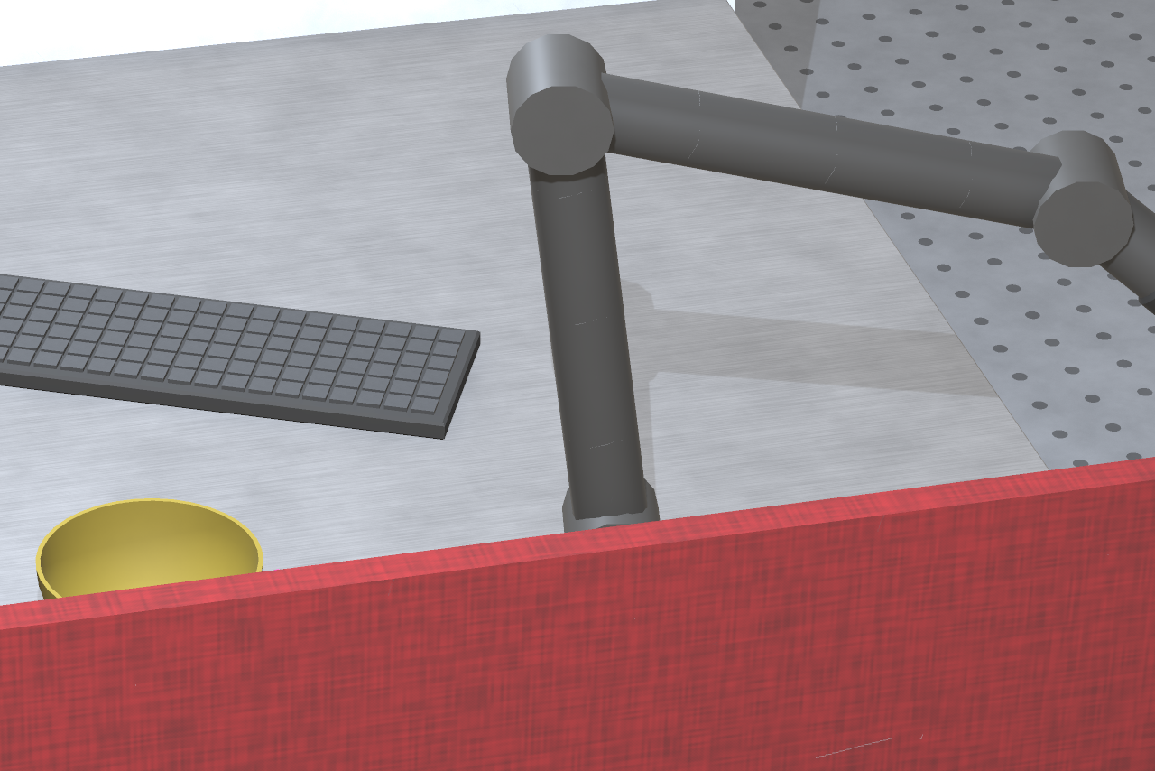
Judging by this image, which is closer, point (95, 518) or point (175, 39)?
point (95, 518)

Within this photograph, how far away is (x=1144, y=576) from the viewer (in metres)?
2.506

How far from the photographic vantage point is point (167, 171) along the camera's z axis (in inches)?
147.35

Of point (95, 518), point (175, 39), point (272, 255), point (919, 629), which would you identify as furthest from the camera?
point (175, 39)

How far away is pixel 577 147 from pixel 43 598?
48.3 centimetres

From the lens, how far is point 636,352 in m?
3.540

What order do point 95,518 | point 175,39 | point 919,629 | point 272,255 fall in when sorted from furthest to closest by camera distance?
point 175,39 > point 272,255 > point 95,518 > point 919,629

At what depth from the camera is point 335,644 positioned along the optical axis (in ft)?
7.830

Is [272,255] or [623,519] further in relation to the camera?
[272,255]

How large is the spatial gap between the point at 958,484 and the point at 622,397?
60.6cm

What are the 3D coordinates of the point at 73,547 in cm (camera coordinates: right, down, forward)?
(-32.3, 10.4, 321.6)

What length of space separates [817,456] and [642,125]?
1.747 feet

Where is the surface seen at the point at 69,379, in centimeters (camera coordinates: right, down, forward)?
(-35.0, -0.4, 345.8)

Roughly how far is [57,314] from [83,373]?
0.083 m

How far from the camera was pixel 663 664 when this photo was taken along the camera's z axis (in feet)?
8.033

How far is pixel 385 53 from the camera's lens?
3.917 m

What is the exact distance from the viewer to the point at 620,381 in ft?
9.984

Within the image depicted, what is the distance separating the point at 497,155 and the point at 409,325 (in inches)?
11.46

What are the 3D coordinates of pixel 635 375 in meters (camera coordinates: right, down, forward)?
(0.041, -0.007, 3.514)

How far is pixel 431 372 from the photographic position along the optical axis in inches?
136.78

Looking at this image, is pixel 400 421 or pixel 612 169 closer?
pixel 400 421

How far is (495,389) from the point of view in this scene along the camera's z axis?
11.452 ft

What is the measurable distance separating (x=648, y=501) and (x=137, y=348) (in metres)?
0.519
